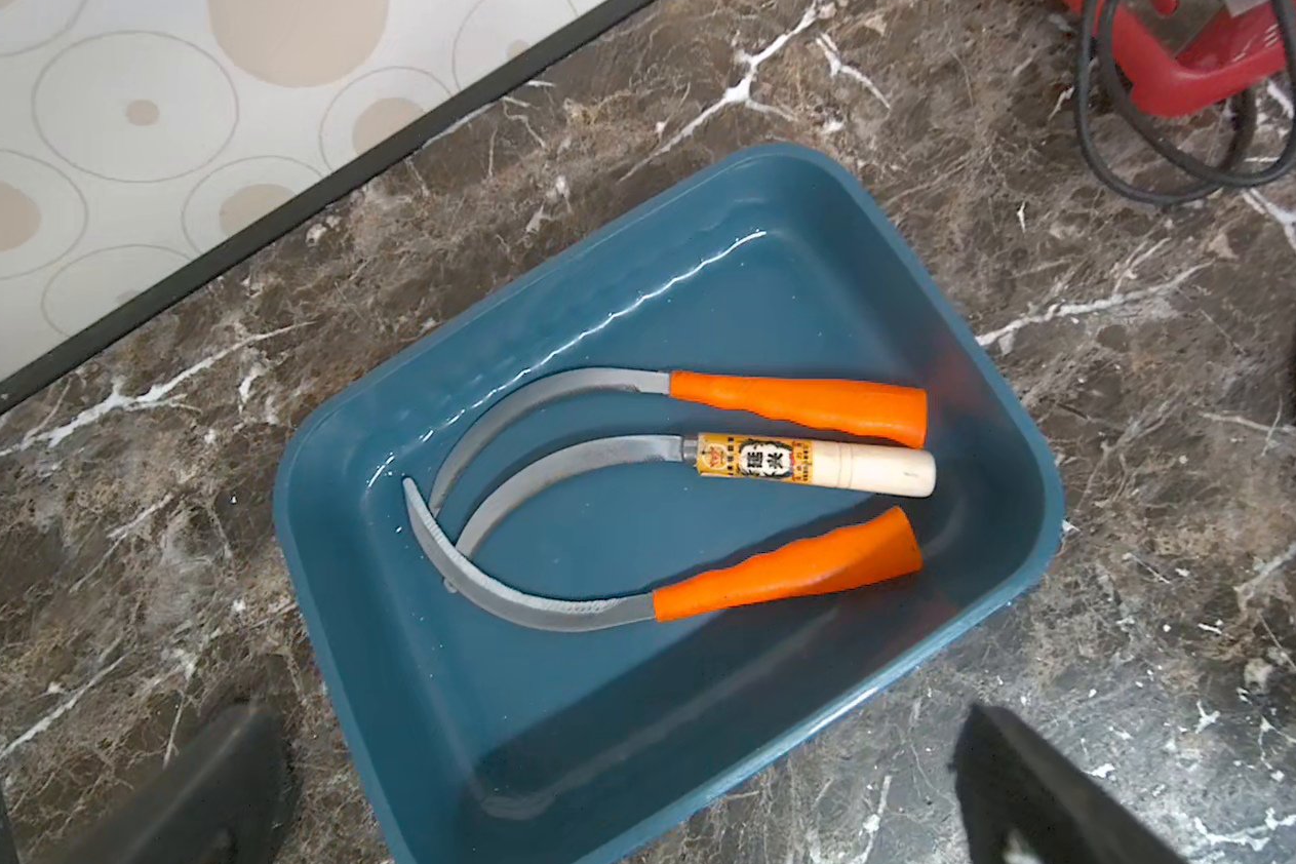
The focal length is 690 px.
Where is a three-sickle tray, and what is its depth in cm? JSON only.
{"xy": [708, 248], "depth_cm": 42.7}
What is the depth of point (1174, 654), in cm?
35.7
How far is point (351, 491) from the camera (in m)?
0.41
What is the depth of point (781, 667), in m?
0.36
